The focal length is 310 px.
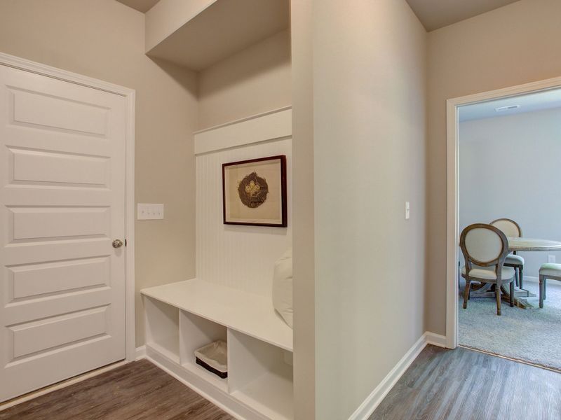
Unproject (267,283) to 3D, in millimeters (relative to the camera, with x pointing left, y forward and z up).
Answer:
(96, 2266, -540)

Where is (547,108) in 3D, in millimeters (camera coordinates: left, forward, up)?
(-3847, 4434, 1471)

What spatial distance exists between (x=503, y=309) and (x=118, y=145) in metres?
4.17

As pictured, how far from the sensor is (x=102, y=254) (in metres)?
2.20

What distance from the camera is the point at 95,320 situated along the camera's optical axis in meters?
2.16

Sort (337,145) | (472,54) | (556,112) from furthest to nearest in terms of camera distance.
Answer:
(556,112) → (472,54) → (337,145)

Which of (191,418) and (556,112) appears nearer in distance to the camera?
(191,418)

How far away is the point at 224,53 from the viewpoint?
2504mm

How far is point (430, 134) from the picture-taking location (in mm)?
2574

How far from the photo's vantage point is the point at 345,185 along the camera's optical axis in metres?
1.53

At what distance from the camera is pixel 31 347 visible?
1.90 metres

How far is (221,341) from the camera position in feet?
7.45

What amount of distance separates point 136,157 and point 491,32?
2.81 metres

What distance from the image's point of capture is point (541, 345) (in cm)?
253

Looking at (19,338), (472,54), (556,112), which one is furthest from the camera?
(556,112)

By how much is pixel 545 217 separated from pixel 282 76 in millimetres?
4657

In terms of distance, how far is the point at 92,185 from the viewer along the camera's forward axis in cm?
214

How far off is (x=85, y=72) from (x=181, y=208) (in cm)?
119

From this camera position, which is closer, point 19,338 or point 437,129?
point 19,338

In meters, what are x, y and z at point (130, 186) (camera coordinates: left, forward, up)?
(1.13, 2.32, 0.18)

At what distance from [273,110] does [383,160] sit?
2.76 ft

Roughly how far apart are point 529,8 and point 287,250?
2.34 m

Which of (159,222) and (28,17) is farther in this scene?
(159,222)
